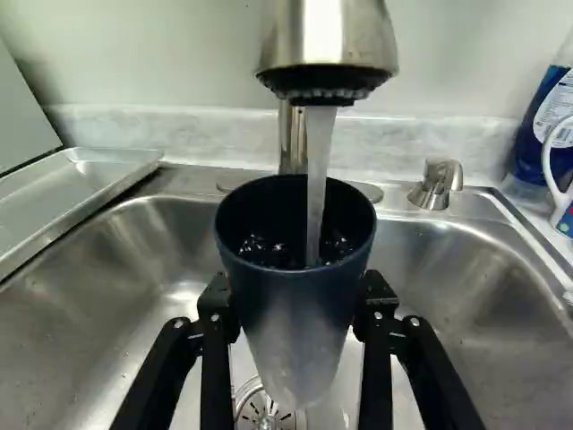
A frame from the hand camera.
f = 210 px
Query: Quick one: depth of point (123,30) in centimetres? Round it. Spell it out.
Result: Thirty-three centimetres
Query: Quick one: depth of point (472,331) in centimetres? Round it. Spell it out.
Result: Twenty-nine centimetres
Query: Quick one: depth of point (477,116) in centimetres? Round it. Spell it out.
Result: Thirty-two centimetres
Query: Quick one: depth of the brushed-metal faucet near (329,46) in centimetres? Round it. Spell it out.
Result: Six centimetres
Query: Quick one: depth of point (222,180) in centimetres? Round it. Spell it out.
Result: Thirty-five centimetres
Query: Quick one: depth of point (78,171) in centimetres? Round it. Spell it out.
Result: Forty-two centimetres
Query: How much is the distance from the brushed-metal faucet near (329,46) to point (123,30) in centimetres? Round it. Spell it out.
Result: Forty-eight centimetres
